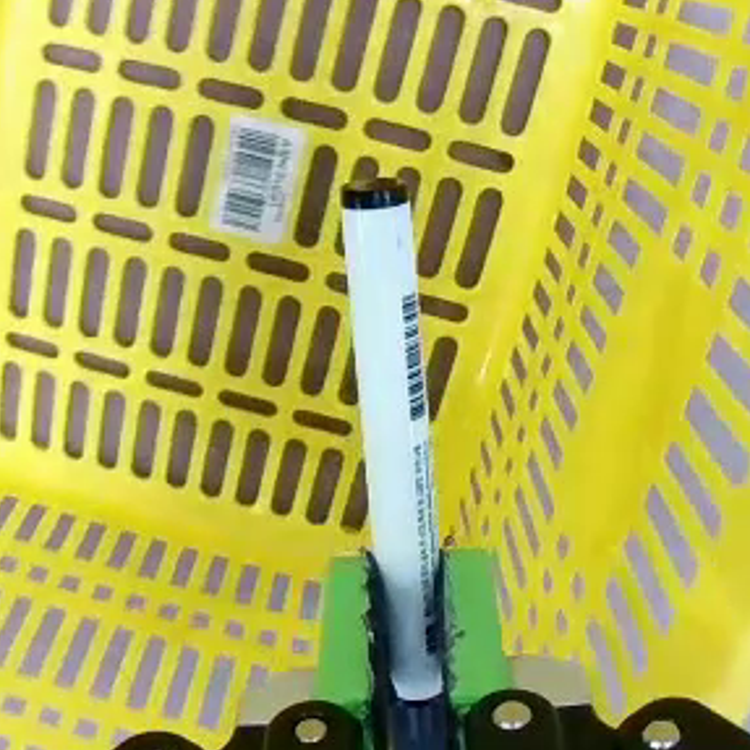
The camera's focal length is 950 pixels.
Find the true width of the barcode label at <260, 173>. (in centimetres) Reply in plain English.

The real width of the barcode label at <260, 173> is roughly 2.4 centimeters.

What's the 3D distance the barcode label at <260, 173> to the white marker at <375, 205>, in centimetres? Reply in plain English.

The 3D distance between the barcode label at <260, 173> and the white marker at <375, 205> comes to 18.7 centimeters.

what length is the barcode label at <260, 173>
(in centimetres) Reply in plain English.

A ruler laid along the barcode label at <260, 173> would read about 3.8 centimeters.

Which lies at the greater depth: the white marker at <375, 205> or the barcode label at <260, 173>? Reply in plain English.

As for the white marker at <375, 205> and the barcode label at <260, 173>, the farther away is the barcode label.

